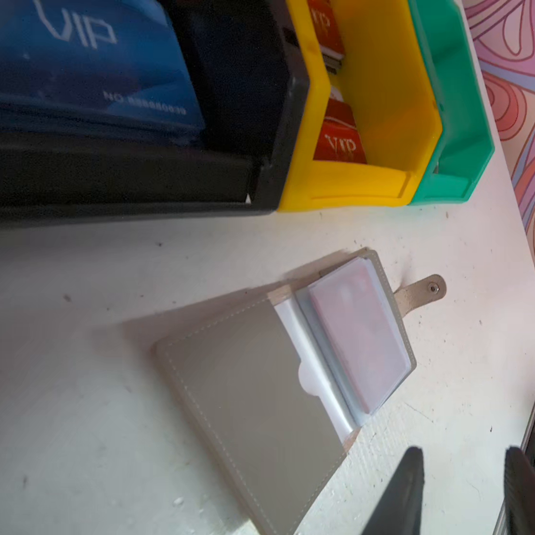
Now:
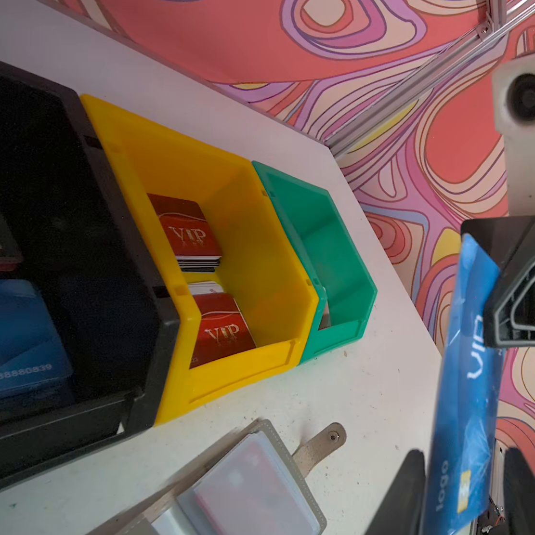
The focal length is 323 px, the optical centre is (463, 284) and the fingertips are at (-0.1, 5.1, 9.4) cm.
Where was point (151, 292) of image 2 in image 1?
[281, 36]
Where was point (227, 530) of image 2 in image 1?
[336, 338]
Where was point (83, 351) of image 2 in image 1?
[214, 106]
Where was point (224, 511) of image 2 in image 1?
[334, 320]
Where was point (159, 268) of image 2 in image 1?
[290, 12]
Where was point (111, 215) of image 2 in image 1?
out of view
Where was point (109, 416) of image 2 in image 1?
[238, 180]
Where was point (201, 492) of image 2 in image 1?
[316, 295]
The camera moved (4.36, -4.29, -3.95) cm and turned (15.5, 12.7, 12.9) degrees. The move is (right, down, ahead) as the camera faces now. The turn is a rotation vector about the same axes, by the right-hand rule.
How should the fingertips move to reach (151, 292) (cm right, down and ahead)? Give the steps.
Same point in image 1: (281, 36)
Lens distortion: small, but non-square pixels can throw off triangulation
Estimated depth ≈ 17.1 cm
Right of the camera = (x − centre x) × depth / focal length = (151 − 463) × 17.1 / 323 = -16.5 cm
Down from the camera = (y − centre y) × depth / focal length = (292 − 284) × 17.1 / 323 = 0.4 cm
From the fingertips = (right, down, depth) − fingertips = (-16.5, 0.4, 17.1) − (-0.1, 5.1, 9.4) = (-16.4, -4.7, 7.7) cm
Between the fingers? no
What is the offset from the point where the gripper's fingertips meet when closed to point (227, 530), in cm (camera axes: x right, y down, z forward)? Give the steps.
Same point in image 1: (336, 338)
Lens distortion: small, but non-square pixels can throw off triangulation
Estimated depth ≈ 21.0 cm
Right of the camera ≈ -15.4 cm
Down from the camera ≈ 15.0 cm
From the fingertips = (right, down, depth) − fingertips = (-15.4, 15.0, 21.0) − (-0.1, 5.1, 9.4) = (-15.3, 9.9, 11.6) cm
Between the fingers? no
